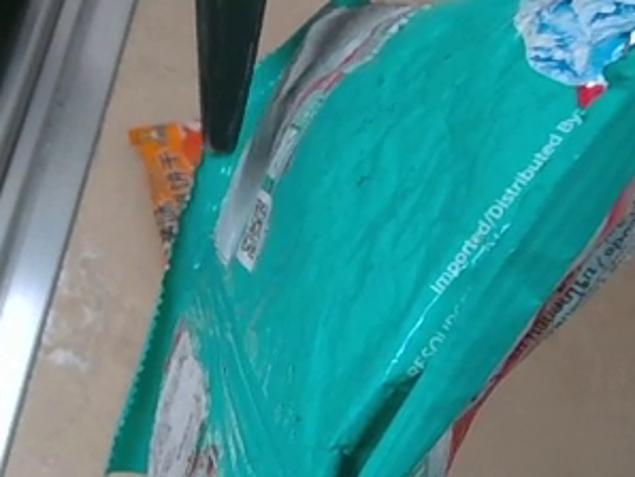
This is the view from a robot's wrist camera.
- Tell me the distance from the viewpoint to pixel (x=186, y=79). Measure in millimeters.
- 467 mm
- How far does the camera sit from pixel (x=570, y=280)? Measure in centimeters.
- 7.4 cm
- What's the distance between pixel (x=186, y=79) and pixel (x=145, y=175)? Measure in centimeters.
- 7.0 cm
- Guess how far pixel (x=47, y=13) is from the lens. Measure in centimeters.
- 47.2 cm
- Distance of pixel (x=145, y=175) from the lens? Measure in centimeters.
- 42.7 cm
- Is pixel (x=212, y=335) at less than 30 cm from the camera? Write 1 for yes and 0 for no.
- 1
